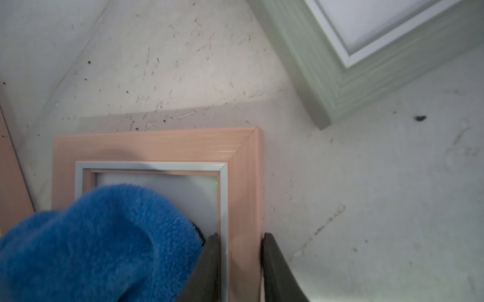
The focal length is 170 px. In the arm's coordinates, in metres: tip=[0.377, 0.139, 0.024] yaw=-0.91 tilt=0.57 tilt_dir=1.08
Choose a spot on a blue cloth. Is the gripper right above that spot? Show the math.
Blue cloth: at (116, 249)
Where the gripper would land: (240, 245)
Error right in the picture ≈ -0.059 m
Error up in the picture ≈ 0.003 m
Picture right, in the arm's axes = (cos(yaw), sin(yaw)) = (cos(-0.91), sin(-0.91)) = (0.614, -0.790)
Picture up, in the arm's axes = (-sin(yaw), cos(yaw)) = (0.790, 0.614)
Move = error right × picture right + error up × picture up = -0.059 × (0.614, -0.790) + 0.003 × (0.790, 0.614) = (-0.034, 0.048) m
Goal = tip + move = (0.377, 0.139) + (-0.034, 0.048) = (0.343, 0.187) m
Distance to move = √((-0.034)² + 0.048²) = 0.059 m
Lined up (within 0.02 m)? 0.059 ≥ 0.02, so no
